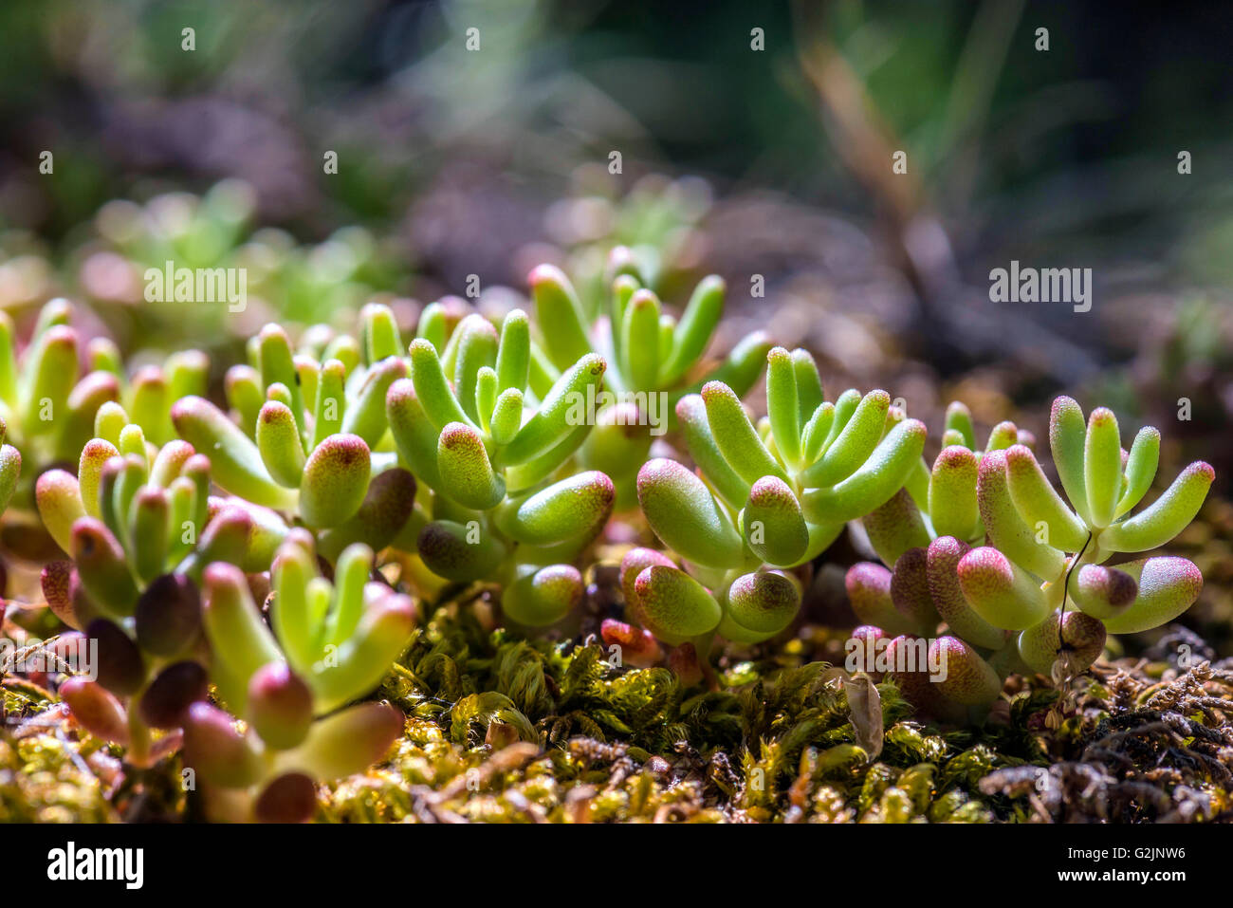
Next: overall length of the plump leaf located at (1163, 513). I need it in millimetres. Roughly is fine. Approximately 11 mm
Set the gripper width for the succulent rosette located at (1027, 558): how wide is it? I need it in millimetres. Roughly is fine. Approximately 32 mm
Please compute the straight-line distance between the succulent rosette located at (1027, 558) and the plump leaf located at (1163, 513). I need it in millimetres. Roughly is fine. Approximately 12 mm
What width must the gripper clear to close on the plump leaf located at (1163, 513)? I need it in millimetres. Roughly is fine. Approximately 3 mm
